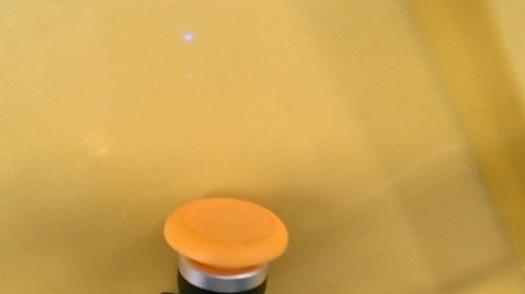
A grasp on the yellow button requires a jaw opening of about 38 millimetres.
The depth at the yellow tray is 154 millimetres.
